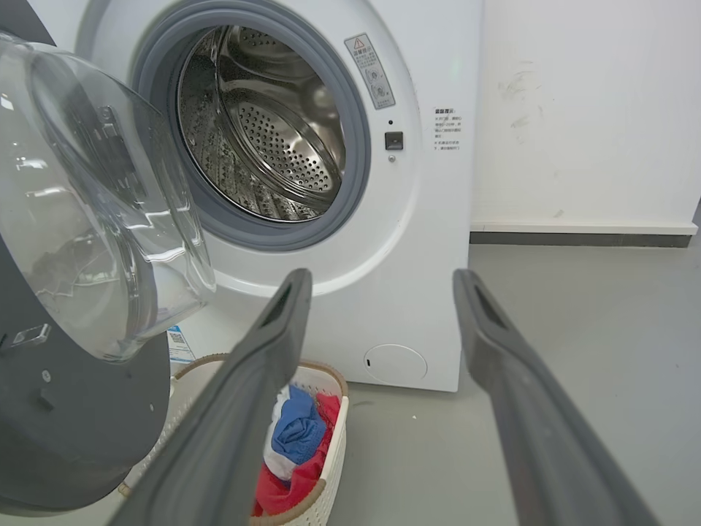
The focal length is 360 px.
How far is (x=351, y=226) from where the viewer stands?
1.727ft

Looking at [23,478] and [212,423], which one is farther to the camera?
[23,478]

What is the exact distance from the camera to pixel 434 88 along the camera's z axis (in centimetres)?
38.3

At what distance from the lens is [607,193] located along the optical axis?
37.21 inches

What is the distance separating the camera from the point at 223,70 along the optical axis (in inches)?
32.37

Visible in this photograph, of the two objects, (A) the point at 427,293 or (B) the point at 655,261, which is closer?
(A) the point at 427,293

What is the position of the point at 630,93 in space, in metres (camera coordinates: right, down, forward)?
(0.676, -0.412, 0.809)

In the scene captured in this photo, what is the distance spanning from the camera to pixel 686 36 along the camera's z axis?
2.371 feet

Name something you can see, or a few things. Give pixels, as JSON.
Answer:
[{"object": "clear glass bowl", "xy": [86, 196]}]

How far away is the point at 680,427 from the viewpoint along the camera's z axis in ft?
1.841

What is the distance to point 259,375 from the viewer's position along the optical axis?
0.262 ft

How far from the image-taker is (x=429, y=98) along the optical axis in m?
0.389

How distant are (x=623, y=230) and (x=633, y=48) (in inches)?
18.80

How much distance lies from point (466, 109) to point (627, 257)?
0.894m

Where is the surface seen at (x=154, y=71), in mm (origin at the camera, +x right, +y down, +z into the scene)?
(-256, -250, 480)

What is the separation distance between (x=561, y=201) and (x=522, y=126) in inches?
9.90

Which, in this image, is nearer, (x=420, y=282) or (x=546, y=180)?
(x=420, y=282)

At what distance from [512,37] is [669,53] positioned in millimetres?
361
